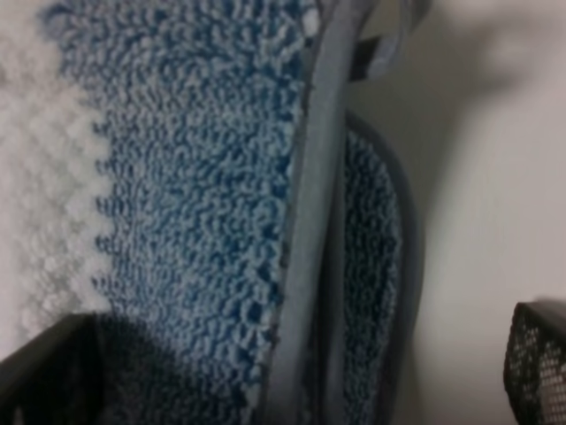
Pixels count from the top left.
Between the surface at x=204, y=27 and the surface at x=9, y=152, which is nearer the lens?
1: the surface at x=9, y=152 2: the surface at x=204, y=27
2
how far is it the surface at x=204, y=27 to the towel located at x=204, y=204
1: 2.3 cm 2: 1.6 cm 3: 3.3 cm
3
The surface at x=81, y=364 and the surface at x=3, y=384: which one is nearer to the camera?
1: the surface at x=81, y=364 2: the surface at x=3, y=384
2
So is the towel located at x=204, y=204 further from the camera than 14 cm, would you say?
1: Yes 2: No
2
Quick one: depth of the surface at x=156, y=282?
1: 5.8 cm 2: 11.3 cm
2
